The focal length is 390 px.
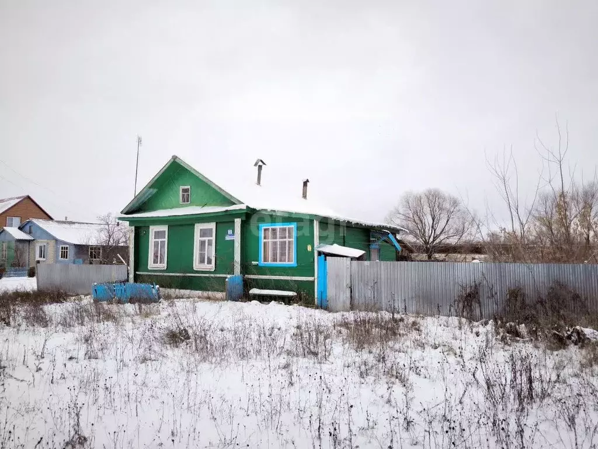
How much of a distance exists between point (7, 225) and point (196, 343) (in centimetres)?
4507

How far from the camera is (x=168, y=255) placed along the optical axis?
600 inches

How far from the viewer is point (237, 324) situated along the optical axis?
872 centimetres

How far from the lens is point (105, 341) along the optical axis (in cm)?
716

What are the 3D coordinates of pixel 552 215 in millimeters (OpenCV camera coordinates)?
(6297, -225, 9602)

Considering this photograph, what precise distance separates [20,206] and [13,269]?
15103mm

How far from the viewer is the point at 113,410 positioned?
4.28 meters

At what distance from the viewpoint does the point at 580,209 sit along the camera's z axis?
8914 mm

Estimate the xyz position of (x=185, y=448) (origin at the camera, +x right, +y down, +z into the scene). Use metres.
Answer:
(-1.05, 2.07, 3.57)

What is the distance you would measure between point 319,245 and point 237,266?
3019 millimetres

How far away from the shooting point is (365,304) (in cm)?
1071

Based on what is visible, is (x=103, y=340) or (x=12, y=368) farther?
(x=103, y=340)

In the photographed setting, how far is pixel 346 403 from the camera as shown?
4.46 metres

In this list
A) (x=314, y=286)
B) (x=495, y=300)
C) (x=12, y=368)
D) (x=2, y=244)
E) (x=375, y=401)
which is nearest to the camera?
(x=375, y=401)

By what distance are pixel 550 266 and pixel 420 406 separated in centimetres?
605

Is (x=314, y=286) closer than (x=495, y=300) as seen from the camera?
No

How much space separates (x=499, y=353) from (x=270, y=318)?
5139 mm

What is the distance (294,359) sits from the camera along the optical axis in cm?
614

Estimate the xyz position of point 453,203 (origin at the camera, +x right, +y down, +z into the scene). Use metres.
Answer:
(16.22, -2.18, 40.62)

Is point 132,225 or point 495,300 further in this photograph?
point 132,225

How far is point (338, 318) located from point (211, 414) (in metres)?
5.64

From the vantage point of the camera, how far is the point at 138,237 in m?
16.2

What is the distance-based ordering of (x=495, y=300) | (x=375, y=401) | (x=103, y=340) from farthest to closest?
(x=495, y=300), (x=103, y=340), (x=375, y=401)
